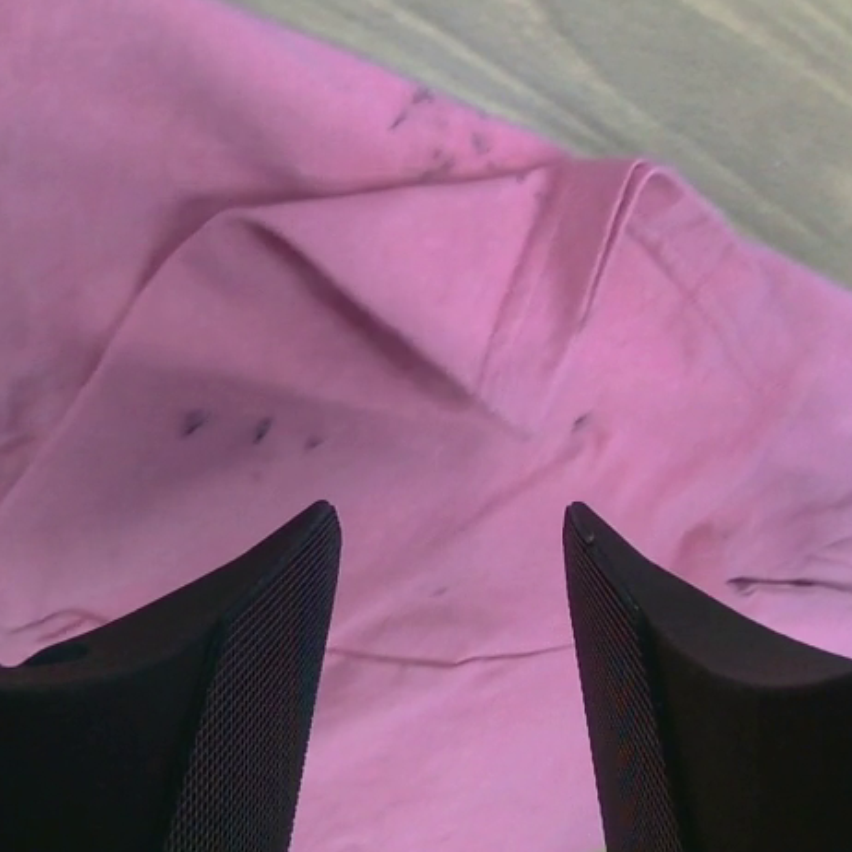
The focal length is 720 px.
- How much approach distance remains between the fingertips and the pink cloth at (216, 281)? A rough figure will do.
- Something like 4 centimetres.
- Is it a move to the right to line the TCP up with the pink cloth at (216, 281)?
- No.
